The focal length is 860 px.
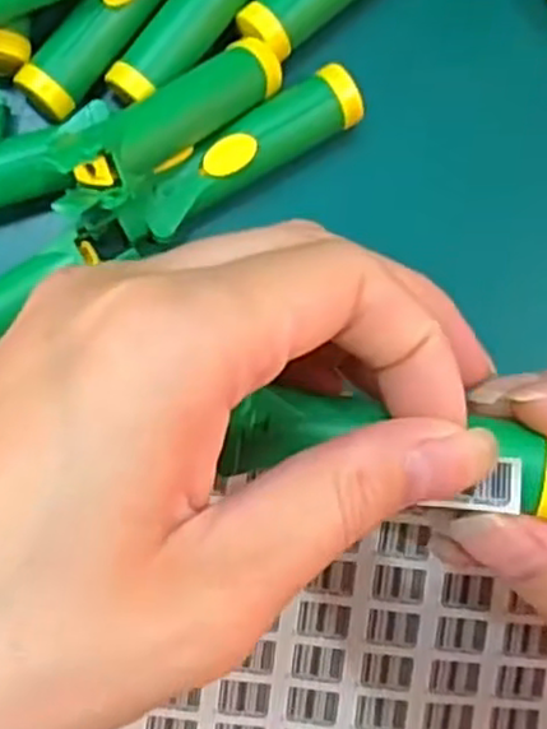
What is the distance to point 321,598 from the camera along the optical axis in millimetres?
252

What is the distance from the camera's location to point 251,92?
0.837 feet

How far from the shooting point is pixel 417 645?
0.839ft

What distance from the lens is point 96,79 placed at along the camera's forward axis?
10.02 inches

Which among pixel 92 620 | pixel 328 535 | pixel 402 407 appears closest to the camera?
pixel 92 620

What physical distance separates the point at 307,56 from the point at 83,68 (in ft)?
0.23

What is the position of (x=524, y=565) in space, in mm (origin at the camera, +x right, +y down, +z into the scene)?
(51, 41, 181)

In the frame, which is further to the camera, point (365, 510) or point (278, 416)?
point (278, 416)

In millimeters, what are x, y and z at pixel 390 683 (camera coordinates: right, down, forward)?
(34, 93, 256)

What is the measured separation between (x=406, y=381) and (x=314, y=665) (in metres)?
0.12

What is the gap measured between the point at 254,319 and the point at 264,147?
13.1 centimetres

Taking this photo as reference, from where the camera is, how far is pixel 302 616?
0.25 meters

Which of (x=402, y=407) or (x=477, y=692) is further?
(x=477, y=692)

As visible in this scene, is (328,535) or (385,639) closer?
(328,535)

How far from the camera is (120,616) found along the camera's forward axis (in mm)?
126

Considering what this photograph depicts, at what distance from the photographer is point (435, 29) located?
280 millimetres

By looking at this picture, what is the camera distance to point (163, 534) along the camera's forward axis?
132 mm

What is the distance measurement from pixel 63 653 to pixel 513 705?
181 mm

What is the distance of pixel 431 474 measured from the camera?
164mm

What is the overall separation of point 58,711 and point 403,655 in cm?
14.9

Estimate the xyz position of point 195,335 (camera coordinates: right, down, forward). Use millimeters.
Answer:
(-12, -4, 130)

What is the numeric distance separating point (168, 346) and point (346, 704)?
0.546ft

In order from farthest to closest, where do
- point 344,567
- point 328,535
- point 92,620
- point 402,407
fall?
point 344,567 > point 402,407 > point 328,535 > point 92,620
